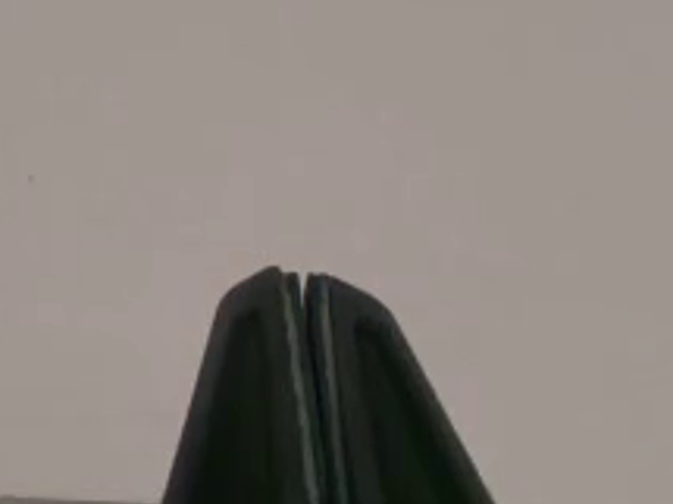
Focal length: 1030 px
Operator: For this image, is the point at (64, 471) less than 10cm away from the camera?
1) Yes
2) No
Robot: 2)
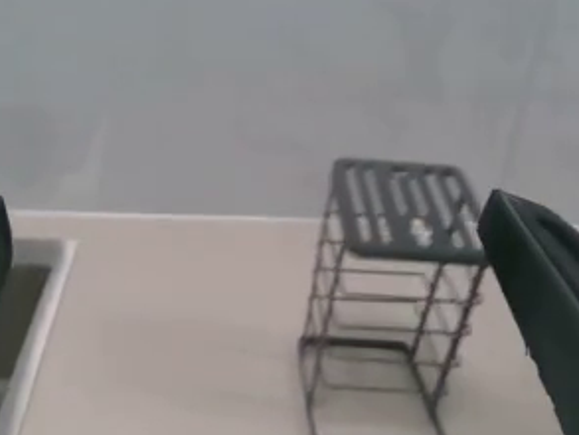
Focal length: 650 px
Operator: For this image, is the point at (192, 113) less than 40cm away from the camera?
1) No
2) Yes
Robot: 1)
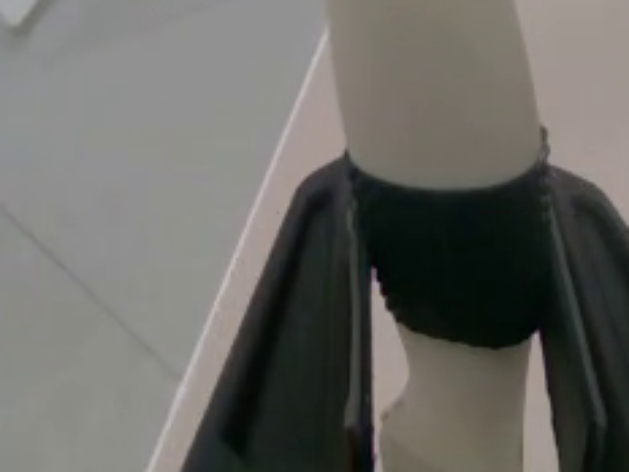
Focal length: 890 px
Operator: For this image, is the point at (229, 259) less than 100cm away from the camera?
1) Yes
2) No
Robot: 1)
